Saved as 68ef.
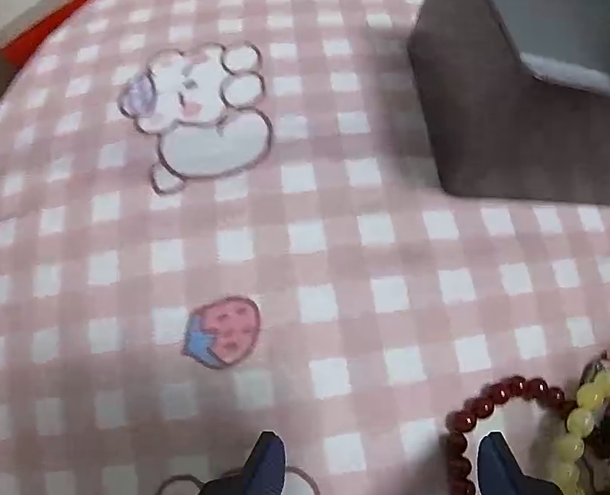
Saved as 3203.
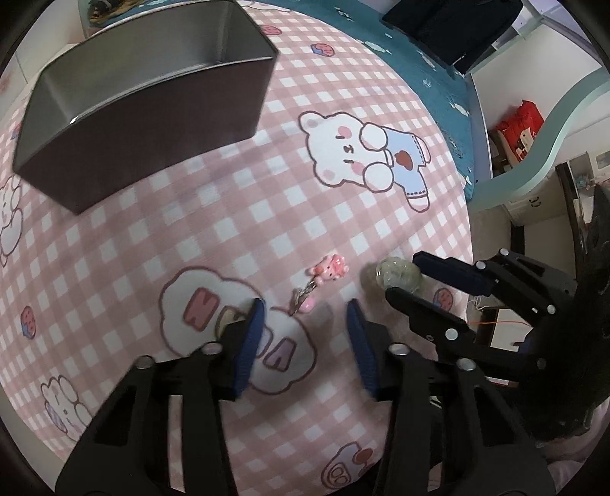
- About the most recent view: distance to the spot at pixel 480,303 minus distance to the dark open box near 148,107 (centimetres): 114.8
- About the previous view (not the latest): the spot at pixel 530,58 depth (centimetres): 19.9
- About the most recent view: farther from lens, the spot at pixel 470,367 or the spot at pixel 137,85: spot at pixel 137,85
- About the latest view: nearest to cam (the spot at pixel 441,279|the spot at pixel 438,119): spot at pixel 441,279
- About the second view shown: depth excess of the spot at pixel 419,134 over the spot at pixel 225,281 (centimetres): 7.9
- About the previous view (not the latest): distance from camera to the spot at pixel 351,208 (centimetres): 15.6
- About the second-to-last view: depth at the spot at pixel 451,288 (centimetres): 14.6
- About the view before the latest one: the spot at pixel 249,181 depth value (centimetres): 16.0
